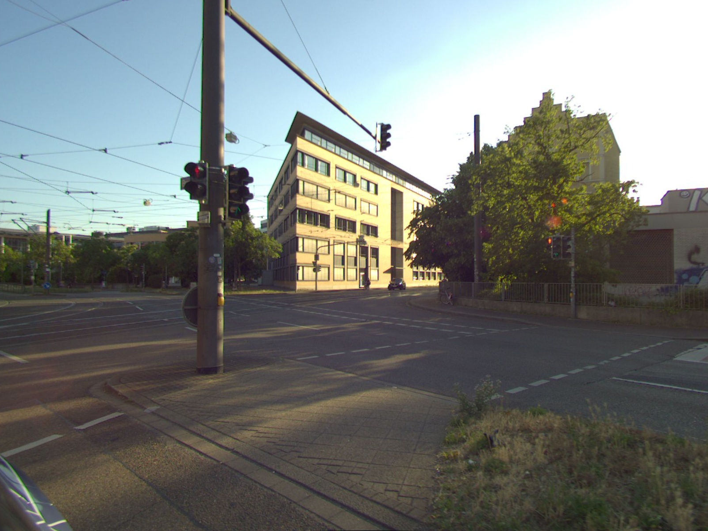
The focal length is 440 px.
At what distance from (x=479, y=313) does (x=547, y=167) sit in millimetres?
7021

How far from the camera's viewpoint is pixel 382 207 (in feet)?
251

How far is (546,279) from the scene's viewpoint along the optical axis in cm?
1855

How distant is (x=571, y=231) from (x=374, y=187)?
58483 mm

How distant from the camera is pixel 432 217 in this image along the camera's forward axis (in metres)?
28.6

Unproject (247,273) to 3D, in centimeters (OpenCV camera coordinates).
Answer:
(-1539, 108, 6485)

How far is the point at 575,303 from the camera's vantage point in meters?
17.0

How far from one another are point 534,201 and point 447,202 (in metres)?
10.3

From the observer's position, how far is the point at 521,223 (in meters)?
19.1

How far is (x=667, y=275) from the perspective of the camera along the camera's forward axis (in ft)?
87.6

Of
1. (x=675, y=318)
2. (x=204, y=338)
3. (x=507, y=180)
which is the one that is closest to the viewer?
(x=204, y=338)

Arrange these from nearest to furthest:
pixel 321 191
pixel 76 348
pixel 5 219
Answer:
pixel 76 348
pixel 5 219
pixel 321 191

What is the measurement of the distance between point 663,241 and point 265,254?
122 feet

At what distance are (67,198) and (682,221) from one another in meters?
31.1

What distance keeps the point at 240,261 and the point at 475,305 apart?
42.1 metres

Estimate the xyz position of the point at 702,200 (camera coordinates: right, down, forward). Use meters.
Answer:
(19.45, -3.54, 23.88)

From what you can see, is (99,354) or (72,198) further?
(72,198)

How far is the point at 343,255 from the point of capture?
64.6 m

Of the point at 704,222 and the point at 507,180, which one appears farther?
the point at 704,222

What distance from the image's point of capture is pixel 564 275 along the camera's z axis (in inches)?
701

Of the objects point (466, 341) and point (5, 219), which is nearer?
point (466, 341)

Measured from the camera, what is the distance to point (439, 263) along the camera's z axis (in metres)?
29.3

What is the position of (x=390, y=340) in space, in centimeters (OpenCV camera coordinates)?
(99, 196, 1196)
